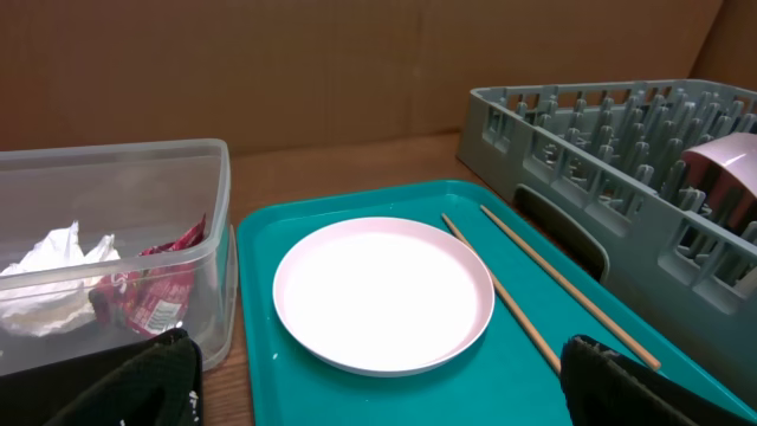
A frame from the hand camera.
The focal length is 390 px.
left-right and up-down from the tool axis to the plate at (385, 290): 0.005 metres to the right; 0.140 metres down
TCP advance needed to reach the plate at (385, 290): 0.208 metres
